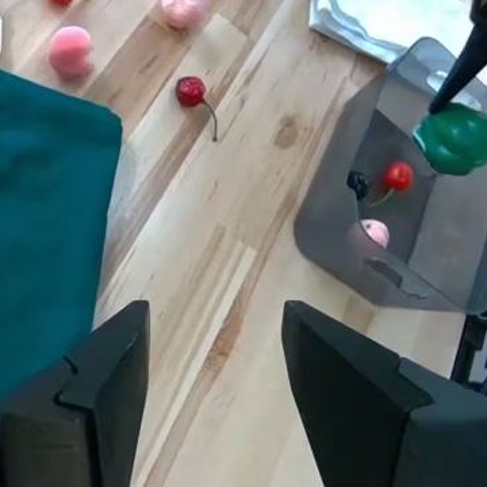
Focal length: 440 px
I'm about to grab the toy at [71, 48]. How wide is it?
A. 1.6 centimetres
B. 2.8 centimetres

B

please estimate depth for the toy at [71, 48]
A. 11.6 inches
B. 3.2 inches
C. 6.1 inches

A

